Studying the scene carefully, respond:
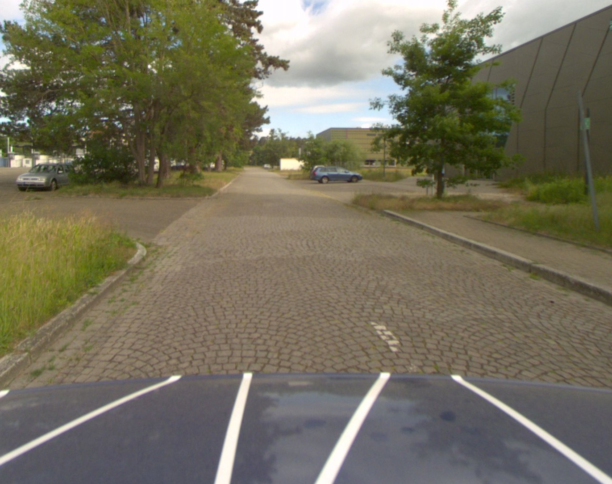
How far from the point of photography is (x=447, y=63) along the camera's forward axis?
572 inches

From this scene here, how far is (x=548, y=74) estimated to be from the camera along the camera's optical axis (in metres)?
27.4

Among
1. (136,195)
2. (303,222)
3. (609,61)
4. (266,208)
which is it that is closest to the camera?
(303,222)

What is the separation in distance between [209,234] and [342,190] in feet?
62.5

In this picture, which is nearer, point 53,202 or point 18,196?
point 53,202

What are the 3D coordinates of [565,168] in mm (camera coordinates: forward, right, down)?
(23217, 13363, -4024)

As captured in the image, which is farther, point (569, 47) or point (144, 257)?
point (569, 47)

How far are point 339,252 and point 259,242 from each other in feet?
5.62

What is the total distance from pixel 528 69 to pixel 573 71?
408 cm

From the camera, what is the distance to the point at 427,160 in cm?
1527

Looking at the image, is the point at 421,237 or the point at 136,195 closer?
the point at 421,237

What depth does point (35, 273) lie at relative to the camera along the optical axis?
431cm

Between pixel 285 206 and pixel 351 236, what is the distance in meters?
6.25

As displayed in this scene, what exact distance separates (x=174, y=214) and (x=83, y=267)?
25.8 feet

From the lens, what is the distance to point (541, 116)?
28.6 m

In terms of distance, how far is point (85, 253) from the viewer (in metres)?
5.45

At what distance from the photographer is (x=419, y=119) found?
14223 millimetres

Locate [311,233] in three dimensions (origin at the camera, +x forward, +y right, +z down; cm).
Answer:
(988, 5, -22)

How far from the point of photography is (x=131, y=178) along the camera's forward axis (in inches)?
801

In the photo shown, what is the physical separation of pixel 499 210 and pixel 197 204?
432 inches

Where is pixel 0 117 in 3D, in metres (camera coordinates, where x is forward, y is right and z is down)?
(22.19, -19.23, -7.59)

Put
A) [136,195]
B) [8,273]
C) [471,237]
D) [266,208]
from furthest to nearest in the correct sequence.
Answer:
[136,195]
[266,208]
[471,237]
[8,273]

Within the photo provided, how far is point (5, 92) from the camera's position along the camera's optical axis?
1975cm
